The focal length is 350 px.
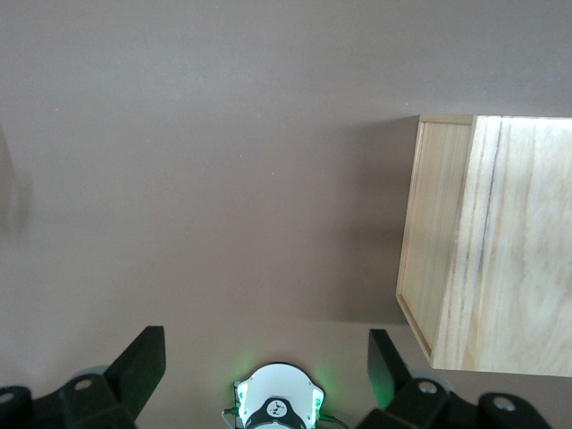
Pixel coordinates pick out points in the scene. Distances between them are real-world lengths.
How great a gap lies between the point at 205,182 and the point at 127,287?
287mm

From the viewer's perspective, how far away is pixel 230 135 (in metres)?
0.623

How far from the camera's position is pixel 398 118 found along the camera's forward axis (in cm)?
59.8

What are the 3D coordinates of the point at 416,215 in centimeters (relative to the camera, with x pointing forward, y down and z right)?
(60.4, -0.4, 22.2)

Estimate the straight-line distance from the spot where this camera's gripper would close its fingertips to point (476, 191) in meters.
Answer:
0.355

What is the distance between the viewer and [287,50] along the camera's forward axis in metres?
0.579

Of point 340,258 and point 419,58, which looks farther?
point 340,258

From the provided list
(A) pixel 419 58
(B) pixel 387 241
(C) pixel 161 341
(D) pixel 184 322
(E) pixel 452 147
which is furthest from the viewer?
(D) pixel 184 322

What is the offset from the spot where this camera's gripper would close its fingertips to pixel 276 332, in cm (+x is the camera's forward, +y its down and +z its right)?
(56.7, 18.0, -1.5)

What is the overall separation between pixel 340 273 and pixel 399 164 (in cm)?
23.7

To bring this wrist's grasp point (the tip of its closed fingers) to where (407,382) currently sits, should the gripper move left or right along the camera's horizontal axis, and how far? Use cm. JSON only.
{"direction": "right", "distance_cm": 4.9}

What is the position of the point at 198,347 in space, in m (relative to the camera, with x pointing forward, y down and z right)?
(0.752, 0.281, -0.196)

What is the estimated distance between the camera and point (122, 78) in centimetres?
60.6

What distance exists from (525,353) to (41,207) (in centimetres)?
86.8

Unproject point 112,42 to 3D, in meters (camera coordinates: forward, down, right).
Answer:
(0.591, -0.303, -0.304)

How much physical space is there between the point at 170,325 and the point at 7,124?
1.631 feet

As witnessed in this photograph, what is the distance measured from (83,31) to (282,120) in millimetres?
373

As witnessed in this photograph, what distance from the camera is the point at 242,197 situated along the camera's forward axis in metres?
0.654

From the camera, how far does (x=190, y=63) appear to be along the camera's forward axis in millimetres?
593

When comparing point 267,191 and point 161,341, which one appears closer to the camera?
point 161,341

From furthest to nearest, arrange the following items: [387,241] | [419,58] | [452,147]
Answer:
[387,241], [419,58], [452,147]

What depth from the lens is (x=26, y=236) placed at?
0.702m

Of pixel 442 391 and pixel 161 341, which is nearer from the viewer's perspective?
pixel 442 391

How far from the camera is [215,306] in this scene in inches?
28.41

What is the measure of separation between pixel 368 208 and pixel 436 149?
0.168 meters

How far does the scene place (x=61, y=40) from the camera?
0.595 metres

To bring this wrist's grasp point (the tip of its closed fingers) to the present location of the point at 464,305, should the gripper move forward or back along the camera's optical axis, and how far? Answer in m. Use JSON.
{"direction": "forward", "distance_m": 0.290}
